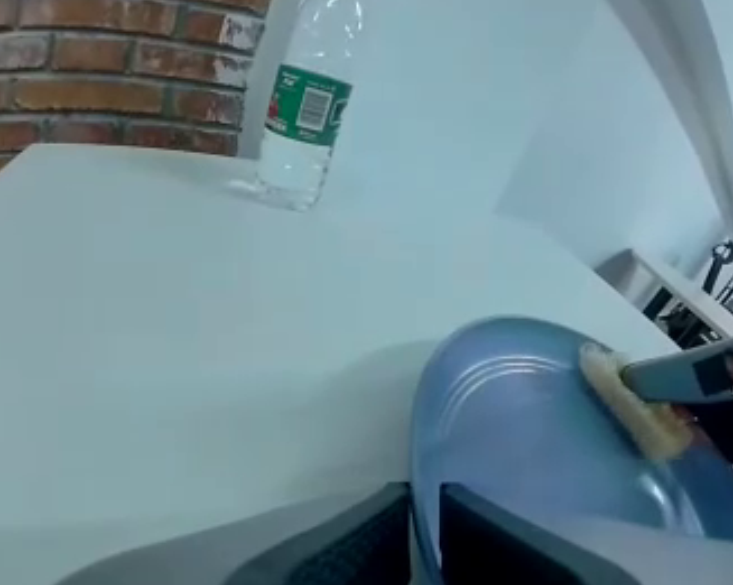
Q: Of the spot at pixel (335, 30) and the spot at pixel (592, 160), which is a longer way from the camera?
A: The spot at pixel (592, 160)
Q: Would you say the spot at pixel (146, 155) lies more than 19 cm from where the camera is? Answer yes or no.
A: Yes
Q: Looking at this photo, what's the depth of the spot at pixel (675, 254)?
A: About 169.6 cm
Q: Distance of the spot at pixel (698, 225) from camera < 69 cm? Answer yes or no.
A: No
